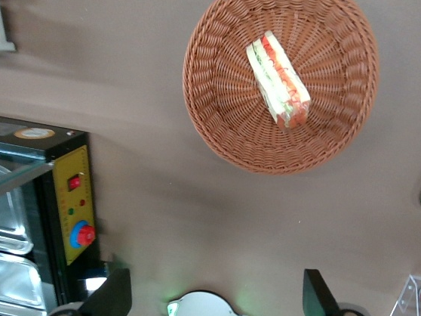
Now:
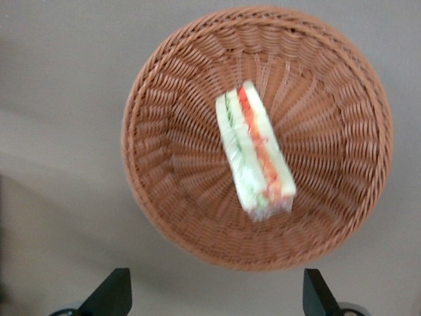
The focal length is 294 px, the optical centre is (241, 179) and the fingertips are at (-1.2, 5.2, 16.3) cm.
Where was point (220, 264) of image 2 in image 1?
[261, 171]
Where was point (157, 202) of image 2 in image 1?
[212, 131]
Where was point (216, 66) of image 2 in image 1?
[243, 23]
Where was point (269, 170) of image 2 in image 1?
[290, 87]
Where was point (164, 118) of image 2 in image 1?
[209, 69]
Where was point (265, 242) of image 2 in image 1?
[293, 152]
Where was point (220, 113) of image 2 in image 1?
[251, 56]
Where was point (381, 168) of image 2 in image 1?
[371, 80]
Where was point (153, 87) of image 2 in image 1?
[201, 45]
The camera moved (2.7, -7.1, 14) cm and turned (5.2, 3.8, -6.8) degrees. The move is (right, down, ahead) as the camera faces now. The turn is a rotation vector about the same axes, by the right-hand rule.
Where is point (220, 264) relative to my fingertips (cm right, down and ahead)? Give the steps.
Same point in image 1: (261, 171)
Lens distortion: small
Without the rotation = (261, 171) rotated by (-5.2, -3.8, 6.8) degrees = (241, 199)
Shift in y = 199 - 264 = -65 px
Pixels from centre = 199 - 179 = 20 px
Depth = (focal length · move down - pixels from centre · move ahead) / shift = (294 · (-7.1) - 20 · 14) / (-65) = (-2087.4 - 280) / (-65) = -2367.4 / (-65) = 36.4 cm
Right of the camera = (x - centre x) · depth / focal length = (220 - 241) · 36.4 / 294 = -2.6 cm
Down from the camera = (y - centre y) · depth / focal length = (264 - 179) · 36.4 / 294 = 10.5 cm
From the fingertips = (right, down, depth) - fingertips = (-2.6, 10.5, 36.4) - (-1.2, 5.2, 16.3) = (-1.4, 5.3, 20.1) cm
Between the fingers? no
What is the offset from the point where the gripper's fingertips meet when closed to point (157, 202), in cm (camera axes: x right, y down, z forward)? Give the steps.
Same point in image 1: (212, 131)
Lens distortion: small
Without the rotation = (212, 131) rotated by (-5.2, -3.8, 6.8) degrees = (197, 154)
Shift in y = 154 - 202 = -48 px
Pixels from centre = 154 - 179 = -25 px
Depth = (focal length · move down - pixels from centre · move ahead) / shift = (294 · (-7.1) - (-25) · 14) / (-48) = (-2087.4 - (-350)) / (-48) = -1737.4 / (-48) = 36.2 cm
Right of the camera = (x - centre x) · depth / focal length = (157 - 241) · 36.2 / 294 = -10.3 cm
Down from the camera = (y - centre y) · depth / focal length = (202 - 179) · 36.2 / 294 = 2.8 cm
From the fingertips = (right, down, depth) - fingertips = (-10.3, 2.8, 36.2) - (-1.2, 5.2, 16.3) = (-9.1, -2.4, 19.9) cm
Between the fingers? no
